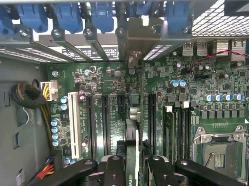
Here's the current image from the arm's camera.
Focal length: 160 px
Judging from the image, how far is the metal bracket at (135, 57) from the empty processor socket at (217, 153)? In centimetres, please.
17.5

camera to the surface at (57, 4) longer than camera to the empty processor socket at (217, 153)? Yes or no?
No

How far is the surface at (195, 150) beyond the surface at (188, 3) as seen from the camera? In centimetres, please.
13.5

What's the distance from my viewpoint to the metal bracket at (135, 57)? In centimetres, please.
19.2

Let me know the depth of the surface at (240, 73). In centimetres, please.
21.4

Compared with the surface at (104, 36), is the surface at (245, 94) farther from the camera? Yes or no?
Yes

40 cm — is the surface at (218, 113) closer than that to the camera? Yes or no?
Yes

